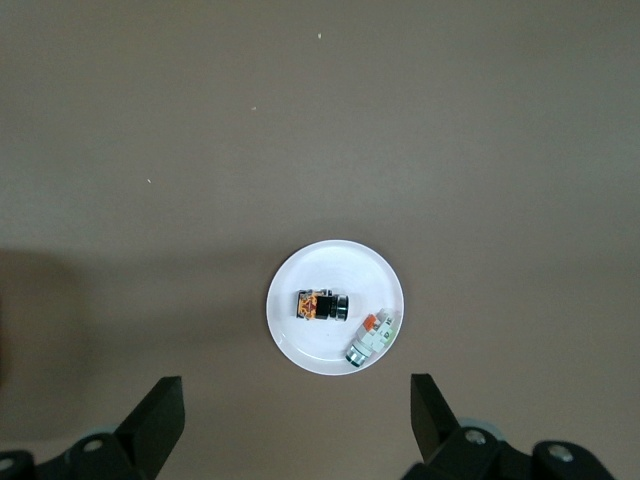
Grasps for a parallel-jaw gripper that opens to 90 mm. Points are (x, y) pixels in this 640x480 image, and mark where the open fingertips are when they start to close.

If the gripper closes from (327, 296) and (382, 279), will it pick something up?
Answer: No

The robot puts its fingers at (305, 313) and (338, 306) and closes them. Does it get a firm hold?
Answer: No

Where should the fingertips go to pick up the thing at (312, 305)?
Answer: [[321, 322], [322, 281]]

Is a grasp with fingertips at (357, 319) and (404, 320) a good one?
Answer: Yes

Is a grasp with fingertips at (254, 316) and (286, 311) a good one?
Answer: Yes

